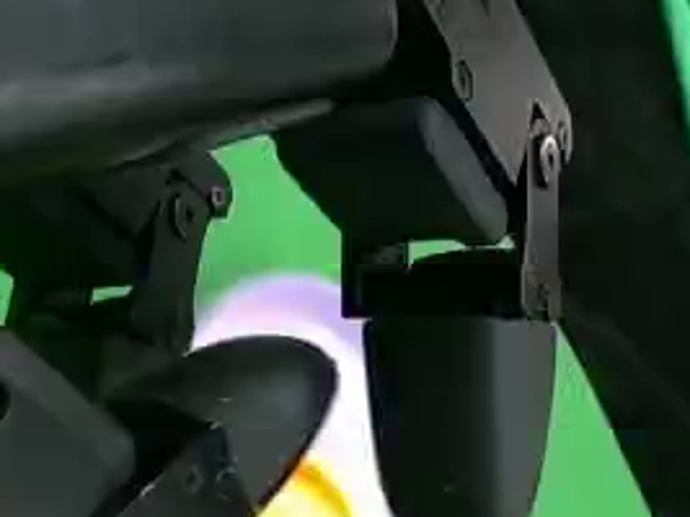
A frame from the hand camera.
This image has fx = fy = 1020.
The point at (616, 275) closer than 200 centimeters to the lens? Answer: yep
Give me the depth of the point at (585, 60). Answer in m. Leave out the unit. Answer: 0.974
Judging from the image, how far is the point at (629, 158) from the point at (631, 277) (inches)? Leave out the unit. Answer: 5.2
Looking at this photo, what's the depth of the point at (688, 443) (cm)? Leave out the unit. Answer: 111.9
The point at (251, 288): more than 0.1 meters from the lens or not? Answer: yep
